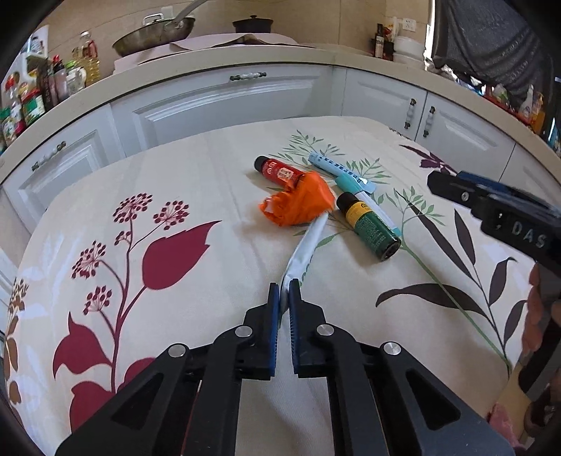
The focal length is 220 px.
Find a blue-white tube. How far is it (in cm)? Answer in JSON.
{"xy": [316, 159], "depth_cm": 24.5}
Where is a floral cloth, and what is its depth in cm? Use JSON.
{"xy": [156, 252], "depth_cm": 16.4}
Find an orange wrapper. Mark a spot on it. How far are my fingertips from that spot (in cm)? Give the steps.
Where the fingertips would meet: pixel (283, 291), depth ~ 13.1 cm
Orange wrapper: pixel (298, 205), depth ~ 16.9 cm
Ahead = object depth - fingertip depth = 16.9 - 13.1 = 3.8 cm
Right of the fingertips ~ 1.2 cm
Down from the fingertips ~ -5.9 cm
Total distance = sqrt(ahead**2 + right**2 + down**2) = sqrt(3.8**2 + 1.2**2 + (-5.9)**2) = 7.1 cm
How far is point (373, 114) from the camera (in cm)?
67.6
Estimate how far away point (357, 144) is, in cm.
31.6
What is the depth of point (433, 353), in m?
0.107
